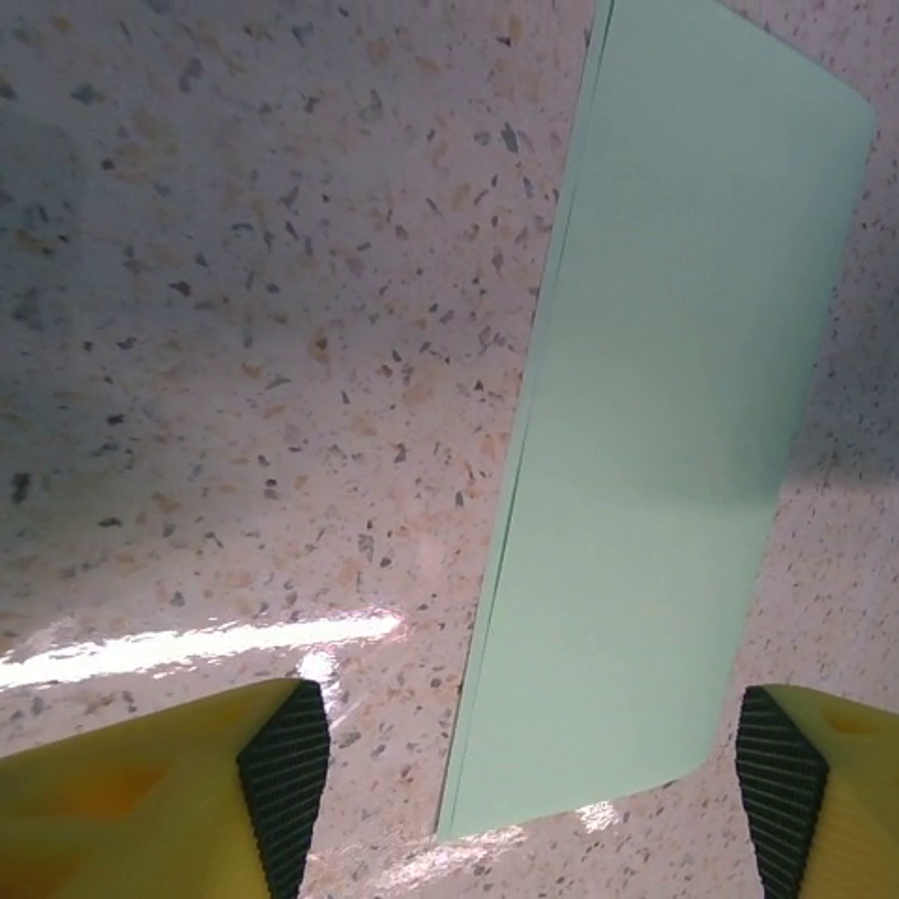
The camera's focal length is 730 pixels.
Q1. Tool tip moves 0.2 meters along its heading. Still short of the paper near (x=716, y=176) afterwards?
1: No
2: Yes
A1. 1

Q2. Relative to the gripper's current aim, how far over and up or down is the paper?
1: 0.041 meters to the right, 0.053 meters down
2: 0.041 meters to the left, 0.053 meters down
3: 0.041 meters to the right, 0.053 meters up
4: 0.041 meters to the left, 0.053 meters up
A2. 3

